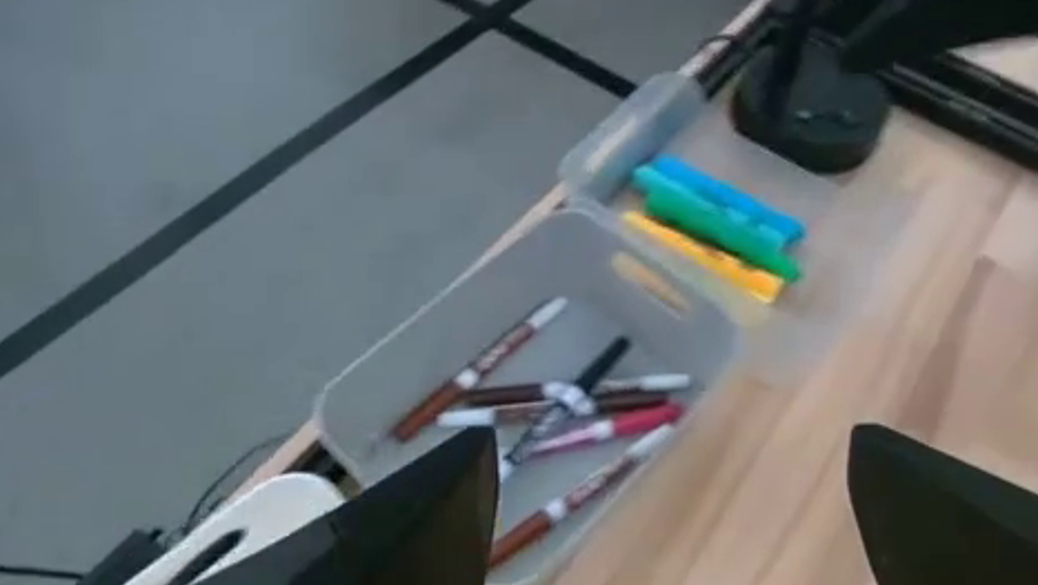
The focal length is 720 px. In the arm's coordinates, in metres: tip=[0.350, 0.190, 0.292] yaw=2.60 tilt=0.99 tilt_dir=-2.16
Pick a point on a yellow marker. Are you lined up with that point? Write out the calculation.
Yellow marker: pixel (750, 279)
Where the gripper would land if lowered vertically: below the picture
Offset right in the picture ≈ 0.102 m
Offset up in the picture ≈ 0.275 m
Picture right, in the arm's axes = (cos(yaw), sin(yaw)) = (cos(2.60), sin(2.60)) = (-0.857, 0.516)
Picture up, in the arm's axes = (-sin(yaw), cos(yaw)) = (-0.516, -0.857)
Move = offset right × picture right + offset up × picture up = 0.102 × (-0.857, 0.516) + 0.275 × (-0.516, -0.857) = (-0.229, -0.183) m
New position = tip + move = (0.350, 0.190) + (-0.229, -0.183) = (0.121, 0.007) m
Length of the move = √((-0.229)² + (-0.183)²) = 0.293 m
Lined up (within 0.02 m)? 0.293 ≥ 0.02, so no
